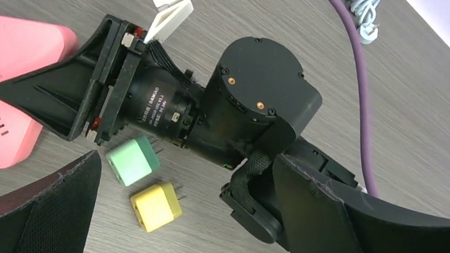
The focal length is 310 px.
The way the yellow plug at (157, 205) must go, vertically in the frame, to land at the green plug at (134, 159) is up.
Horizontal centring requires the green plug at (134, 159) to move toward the right.
